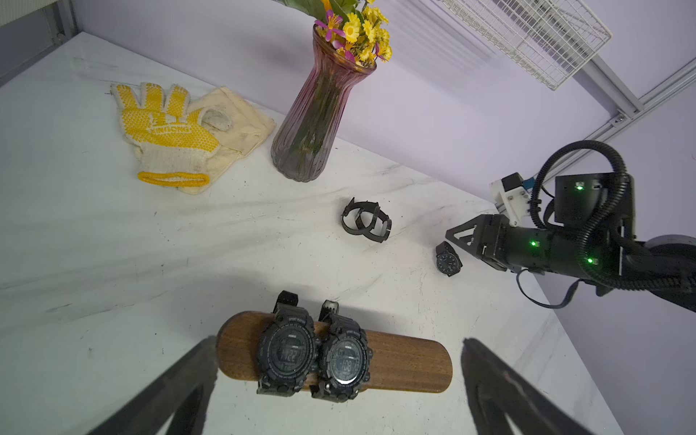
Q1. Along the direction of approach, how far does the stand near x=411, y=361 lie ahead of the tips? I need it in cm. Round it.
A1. 11cm

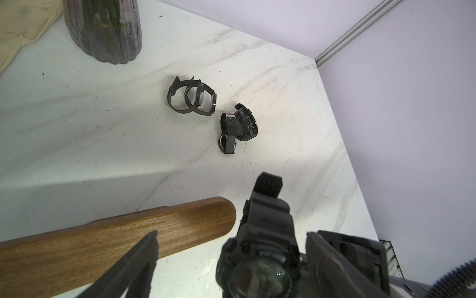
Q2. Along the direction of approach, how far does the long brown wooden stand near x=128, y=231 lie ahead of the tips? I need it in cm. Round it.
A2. 6cm

